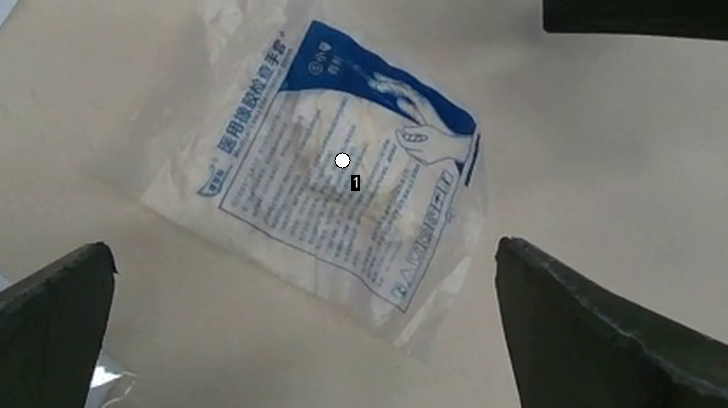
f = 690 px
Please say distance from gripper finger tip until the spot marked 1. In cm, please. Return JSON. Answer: {"estimate_cm": 9.5}
